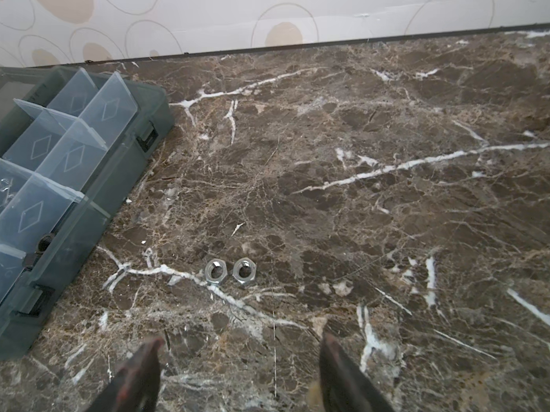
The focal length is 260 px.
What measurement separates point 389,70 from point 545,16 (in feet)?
0.729

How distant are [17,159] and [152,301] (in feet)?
0.745

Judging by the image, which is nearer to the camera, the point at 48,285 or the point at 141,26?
the point at 48,285

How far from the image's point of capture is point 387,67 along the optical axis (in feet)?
1.169

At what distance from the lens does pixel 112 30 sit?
408 mm

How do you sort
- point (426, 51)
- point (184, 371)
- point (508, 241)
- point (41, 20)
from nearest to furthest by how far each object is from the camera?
1. point (184, 371)
2. point (508, 241)
3. point (426, 51)
4. point (41, 20)

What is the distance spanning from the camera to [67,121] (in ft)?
0.932

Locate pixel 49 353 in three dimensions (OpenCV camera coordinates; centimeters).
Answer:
(-21.0, 12.9, 21.9)

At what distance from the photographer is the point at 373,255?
0.252 meters

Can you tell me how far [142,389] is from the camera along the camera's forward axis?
7.6cm

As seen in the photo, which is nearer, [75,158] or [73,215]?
[73,215]

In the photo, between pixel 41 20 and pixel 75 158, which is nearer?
pixel 75 158

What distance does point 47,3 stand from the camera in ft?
1.214

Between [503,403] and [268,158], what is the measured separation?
0.855 feet

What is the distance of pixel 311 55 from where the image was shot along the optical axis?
0.379m

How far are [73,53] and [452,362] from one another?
66.0 cm

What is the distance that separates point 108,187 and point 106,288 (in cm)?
9.7

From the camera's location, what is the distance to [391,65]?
0.359 m

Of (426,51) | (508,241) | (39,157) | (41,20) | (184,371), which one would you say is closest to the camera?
(184,371)

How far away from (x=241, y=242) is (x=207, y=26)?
341mm

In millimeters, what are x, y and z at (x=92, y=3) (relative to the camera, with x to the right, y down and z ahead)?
(-285, -297, 374)

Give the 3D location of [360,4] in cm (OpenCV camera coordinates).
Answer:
(11.4, -26.0, 38.4)

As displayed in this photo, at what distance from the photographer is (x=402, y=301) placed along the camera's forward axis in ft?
0.769
